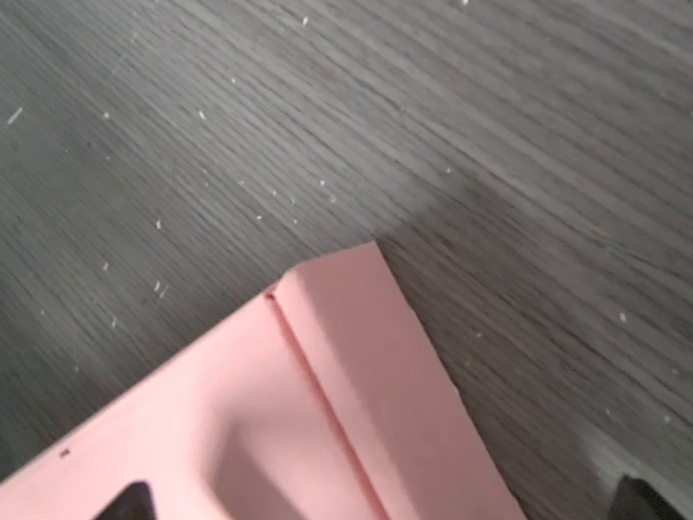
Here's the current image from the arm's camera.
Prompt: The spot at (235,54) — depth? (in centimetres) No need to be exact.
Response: 14cm

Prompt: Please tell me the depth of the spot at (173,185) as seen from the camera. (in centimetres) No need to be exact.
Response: 16cm

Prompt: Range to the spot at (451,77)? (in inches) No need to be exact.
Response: 5in

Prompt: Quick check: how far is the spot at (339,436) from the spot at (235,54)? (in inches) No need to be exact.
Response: 4in

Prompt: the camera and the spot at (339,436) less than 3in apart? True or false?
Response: False

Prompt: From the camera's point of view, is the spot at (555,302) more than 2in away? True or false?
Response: True

